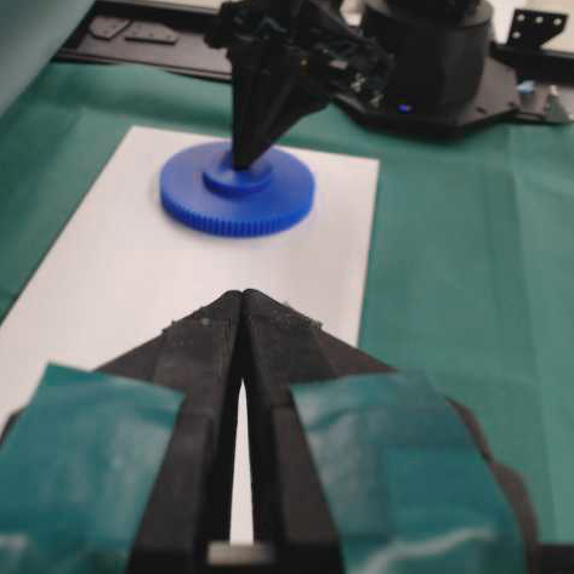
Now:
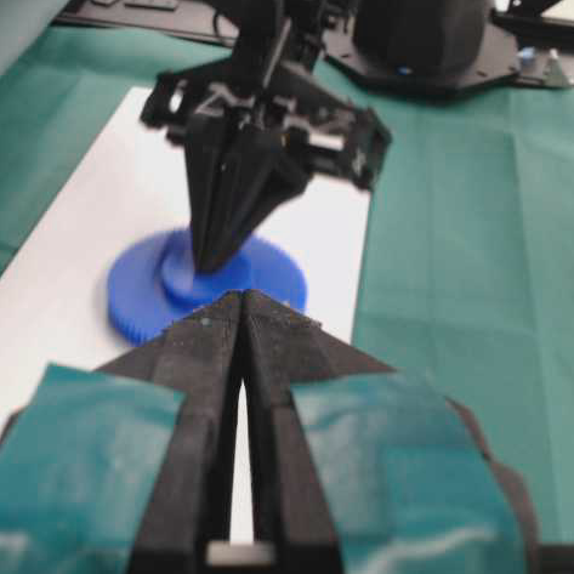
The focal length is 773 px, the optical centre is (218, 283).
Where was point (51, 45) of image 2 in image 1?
[52, 82]
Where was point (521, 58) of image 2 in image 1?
[520, 92]
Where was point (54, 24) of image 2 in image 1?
[54, 61]
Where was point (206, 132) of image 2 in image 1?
moved
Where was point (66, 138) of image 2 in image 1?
[66, 179]
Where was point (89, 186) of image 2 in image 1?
[88, 229]
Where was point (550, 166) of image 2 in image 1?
[550, 206]
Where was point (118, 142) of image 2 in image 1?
[118, 183]
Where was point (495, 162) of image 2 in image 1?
[495, 201]
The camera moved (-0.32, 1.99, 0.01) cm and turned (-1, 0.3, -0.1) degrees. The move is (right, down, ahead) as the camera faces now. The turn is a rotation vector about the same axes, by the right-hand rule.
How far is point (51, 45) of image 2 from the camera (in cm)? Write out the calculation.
In image 1: (52, 82)
Lens distortion: small
With the camera's turn undone = (52, 82) rotated by (1, -0.3, 0.1) degrees = (47, 67)
Parallax in y = 67 - 45 = 22 px
Pixels from centre = 67 - 283 = -216 px
Depth = (focal length × move down - pixels from centre × move ahead) / parallax = (773 × 1.99 - (-216) × 0.01) / 22 = (1538.27 - (-2.16)) / 22 = 1540.43 / 22 = 70.0 cm
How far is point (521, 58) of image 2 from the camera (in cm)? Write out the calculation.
In image 1: (520, 92)
Lens distortion: small
With the camera's turn undone = (520, 92) rotated by (1, -0.3, 0.1) degrees = (517, 79)
Parallax in y = 79 - 58 = 21 px
Pixels from centre = 79 - 283 = -204 px
Depth = (focal length × move down - pixels from centre × move ahead) / parallax = (773 × 1.99 - (-204) × 0.01) / 21 = (1538.27 - (-2.04)) / 21 = 1540.31 / 21 = 73.3 cm
